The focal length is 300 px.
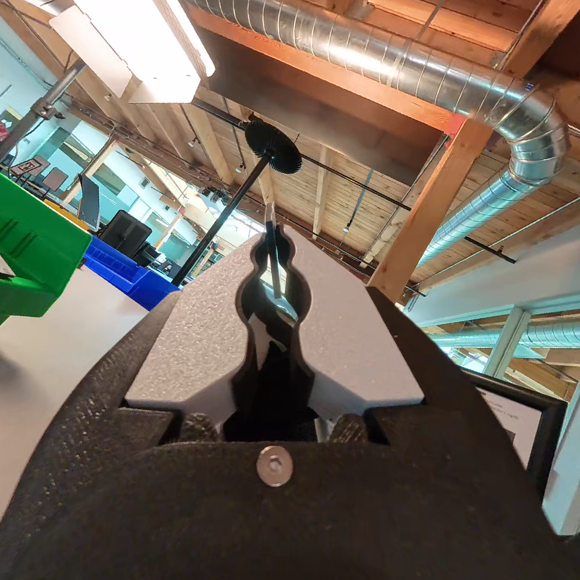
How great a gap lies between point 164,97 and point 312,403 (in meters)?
0.789

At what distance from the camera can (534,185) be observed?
1910 mm

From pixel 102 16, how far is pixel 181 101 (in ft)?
0.724

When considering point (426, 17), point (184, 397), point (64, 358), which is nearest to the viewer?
point (184, 397)

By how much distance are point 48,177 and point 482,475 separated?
576.4 cm

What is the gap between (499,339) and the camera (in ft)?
9.483

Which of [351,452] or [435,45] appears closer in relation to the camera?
[351,452]

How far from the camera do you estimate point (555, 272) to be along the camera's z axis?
2.633m

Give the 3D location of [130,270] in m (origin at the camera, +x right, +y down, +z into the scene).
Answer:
(-0.553, -0.072, 0.994)

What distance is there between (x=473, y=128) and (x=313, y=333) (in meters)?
2.464

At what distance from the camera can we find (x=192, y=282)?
3.82 inches

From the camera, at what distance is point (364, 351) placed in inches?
3.03

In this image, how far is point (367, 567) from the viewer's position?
1.74 inches

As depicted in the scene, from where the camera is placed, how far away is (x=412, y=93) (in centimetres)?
174.6

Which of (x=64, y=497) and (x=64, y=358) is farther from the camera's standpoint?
(x=64, y=358)

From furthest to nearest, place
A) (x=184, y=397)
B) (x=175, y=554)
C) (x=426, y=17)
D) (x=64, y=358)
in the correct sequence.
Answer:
(x=426, y=17), (x=64, y=358), (x=184, y=397), (x=175, y=554)

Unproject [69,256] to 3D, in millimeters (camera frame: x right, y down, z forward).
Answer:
(-189, -30, 243)

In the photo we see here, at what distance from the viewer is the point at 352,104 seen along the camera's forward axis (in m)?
2.319

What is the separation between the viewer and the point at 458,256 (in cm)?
441.9

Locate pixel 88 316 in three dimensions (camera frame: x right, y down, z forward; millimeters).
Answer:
(-272, 34, 390)

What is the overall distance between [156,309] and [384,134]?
2615 mm

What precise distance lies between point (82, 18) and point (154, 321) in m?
0.869
